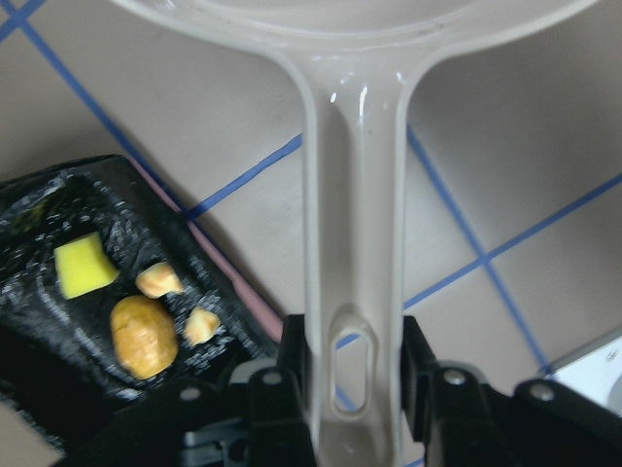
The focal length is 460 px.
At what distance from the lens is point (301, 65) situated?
0.454ft

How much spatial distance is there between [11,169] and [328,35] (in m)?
0.442

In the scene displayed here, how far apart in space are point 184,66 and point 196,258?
0.184 m

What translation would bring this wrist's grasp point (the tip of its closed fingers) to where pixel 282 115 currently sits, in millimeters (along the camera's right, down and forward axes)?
(-48, -155, 296)

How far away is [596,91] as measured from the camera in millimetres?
465

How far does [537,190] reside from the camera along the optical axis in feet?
1.649

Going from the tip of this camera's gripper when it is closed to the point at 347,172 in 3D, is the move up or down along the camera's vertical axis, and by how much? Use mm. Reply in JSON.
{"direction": "up", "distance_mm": 58}

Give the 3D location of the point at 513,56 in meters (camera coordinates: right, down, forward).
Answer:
(0.192, -0.173, 0.447)

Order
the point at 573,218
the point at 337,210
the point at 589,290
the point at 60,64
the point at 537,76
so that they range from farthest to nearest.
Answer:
the point at 589,290
the point at 573,218
the point at 537,76
the point at 60,64
the point at 337,210

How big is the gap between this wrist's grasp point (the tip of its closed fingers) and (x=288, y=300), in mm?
383

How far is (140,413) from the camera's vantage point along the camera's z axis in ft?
0.316

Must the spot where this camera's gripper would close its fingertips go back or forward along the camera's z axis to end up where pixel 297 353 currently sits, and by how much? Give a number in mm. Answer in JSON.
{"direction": "back", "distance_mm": 32}

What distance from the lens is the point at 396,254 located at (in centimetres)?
13.9

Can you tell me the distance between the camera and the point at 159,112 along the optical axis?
447 mm

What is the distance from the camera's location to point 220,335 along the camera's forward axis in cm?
55.3

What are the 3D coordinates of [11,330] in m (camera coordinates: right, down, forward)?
(-0.361, 0.115, 0.530)

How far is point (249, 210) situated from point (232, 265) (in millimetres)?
70

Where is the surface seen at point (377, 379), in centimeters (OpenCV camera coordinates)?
(1.9, 4.8, 14.7)

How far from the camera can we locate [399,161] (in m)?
0.136

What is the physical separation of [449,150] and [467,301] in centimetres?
19.0

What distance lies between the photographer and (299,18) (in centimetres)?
16.3

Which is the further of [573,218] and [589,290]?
[589,290]

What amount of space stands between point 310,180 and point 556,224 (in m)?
0.470

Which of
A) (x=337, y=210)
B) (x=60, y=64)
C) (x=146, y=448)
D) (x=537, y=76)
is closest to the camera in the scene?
(x=146, y=448)

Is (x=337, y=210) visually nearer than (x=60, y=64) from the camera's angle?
Yes

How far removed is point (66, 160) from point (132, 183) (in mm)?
88

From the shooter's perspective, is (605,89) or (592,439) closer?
(592,439)
